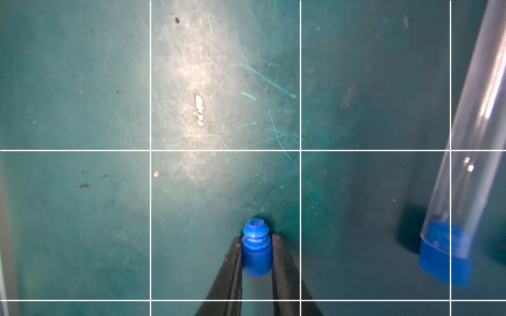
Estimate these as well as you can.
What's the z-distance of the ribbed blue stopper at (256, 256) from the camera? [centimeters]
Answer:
It's 8.5 cm away.
